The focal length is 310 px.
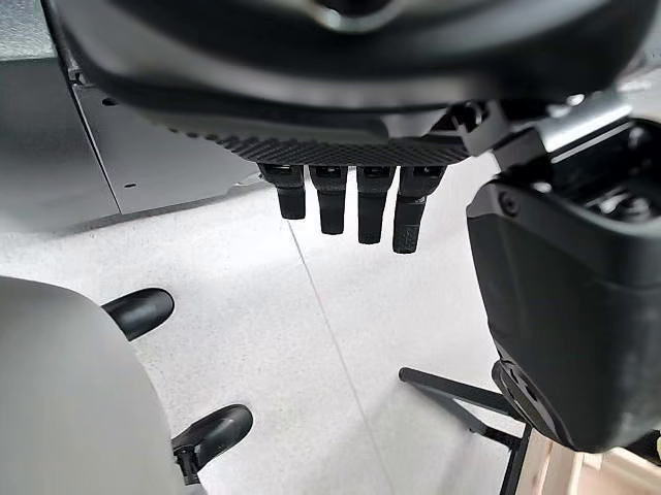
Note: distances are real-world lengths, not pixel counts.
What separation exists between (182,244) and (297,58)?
0.573m

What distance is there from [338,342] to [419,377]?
199mm

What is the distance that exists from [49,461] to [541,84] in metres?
0.210

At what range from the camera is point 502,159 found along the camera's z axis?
61mm

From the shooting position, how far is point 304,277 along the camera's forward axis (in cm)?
65.2

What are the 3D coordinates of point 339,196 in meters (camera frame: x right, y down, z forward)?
(-0.004, -0.030, 0.150)

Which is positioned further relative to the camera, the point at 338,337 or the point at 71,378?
the point at 338,337

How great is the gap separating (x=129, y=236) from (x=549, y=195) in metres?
0.599

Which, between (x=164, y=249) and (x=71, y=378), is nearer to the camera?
(x=71, y=378)

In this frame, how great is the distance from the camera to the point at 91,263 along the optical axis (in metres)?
0.478

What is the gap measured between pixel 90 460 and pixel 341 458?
59.8cm

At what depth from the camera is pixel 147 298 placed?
47.7 centimetres

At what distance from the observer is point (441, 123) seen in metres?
0.065

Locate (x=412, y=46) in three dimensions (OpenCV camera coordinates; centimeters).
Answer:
(0.9, -3.0, 4.4)

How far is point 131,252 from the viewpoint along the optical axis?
1.663ft

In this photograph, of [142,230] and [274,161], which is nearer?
[274,161]

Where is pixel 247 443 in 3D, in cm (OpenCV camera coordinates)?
(-18.0, 33.8, 56.1)

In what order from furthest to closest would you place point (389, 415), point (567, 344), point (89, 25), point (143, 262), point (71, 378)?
point (389, 415) > point (143, 262) > point (71, 378) > point (567, 344) > point (89, 25)

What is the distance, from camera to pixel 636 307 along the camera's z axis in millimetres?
57

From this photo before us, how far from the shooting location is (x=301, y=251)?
65.7cm

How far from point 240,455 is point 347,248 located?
0.451 meters

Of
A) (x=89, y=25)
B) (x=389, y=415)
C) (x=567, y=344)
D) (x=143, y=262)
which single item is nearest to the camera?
(x=89, y=25)

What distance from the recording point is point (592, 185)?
0.181 ft
